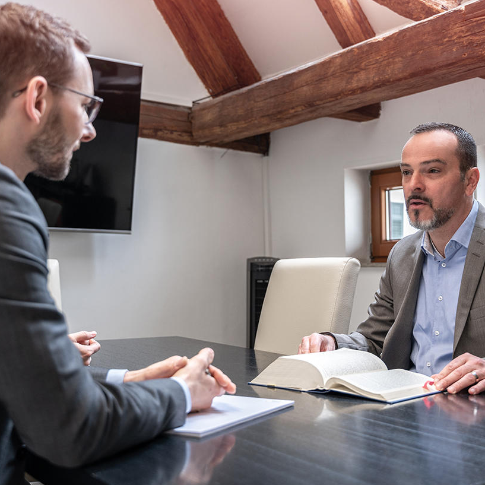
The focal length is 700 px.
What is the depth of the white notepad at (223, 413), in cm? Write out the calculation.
Edge pixels: (168, 431), (293, 401)
True span ~ 22.0 cm
Span in the image = sqrt((293 - 168)**2 + (431 - 401)**2) = 129 px
Distance = focal length * true span / span in the image = 700 * 22.0 / 129 = 119.4 cm
